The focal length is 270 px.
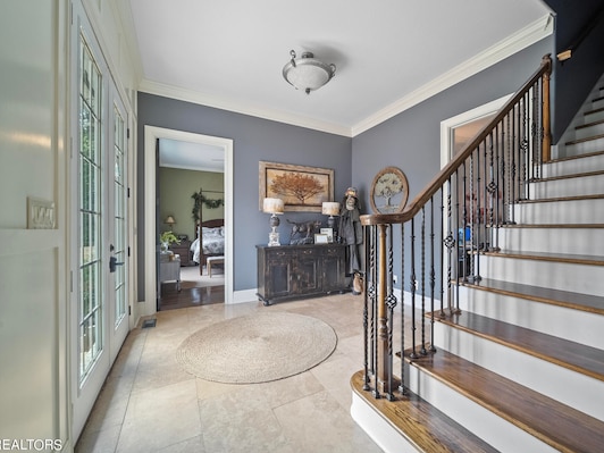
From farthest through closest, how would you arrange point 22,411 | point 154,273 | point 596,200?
point 154,273, point 596,200, point 22,411

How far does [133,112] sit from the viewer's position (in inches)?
123

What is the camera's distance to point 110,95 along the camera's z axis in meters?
2.16

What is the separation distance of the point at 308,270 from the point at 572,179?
2.97m

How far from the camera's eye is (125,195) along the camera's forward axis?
9.30ft

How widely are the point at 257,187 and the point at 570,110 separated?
3.60 m

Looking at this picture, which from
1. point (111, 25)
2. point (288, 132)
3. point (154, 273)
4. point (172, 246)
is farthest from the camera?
point (172, 246)

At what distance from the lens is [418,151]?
11.2 feet

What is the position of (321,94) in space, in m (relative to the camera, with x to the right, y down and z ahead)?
(0.29, -1.76, 3.54)

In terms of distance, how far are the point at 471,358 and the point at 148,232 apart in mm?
3500

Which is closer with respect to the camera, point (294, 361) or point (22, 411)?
point (22, 411)

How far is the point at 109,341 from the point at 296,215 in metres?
2.74

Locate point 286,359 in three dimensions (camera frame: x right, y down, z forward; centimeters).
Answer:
(-11, 108, 221)

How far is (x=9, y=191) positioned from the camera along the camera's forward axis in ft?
3.02

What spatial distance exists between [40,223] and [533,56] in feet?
12.2

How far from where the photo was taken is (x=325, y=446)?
1.36 metres

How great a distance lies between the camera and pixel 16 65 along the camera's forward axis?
3.09ft

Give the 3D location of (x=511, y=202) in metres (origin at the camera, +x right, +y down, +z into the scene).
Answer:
(1.74, -0.20, 2.07)

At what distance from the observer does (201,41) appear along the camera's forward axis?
2652 millimetres

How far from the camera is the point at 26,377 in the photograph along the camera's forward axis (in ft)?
3.29

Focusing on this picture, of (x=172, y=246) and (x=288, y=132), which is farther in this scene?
(x=172, y=246)

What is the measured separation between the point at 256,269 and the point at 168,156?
4371mm

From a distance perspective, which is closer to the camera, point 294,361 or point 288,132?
point 294,361
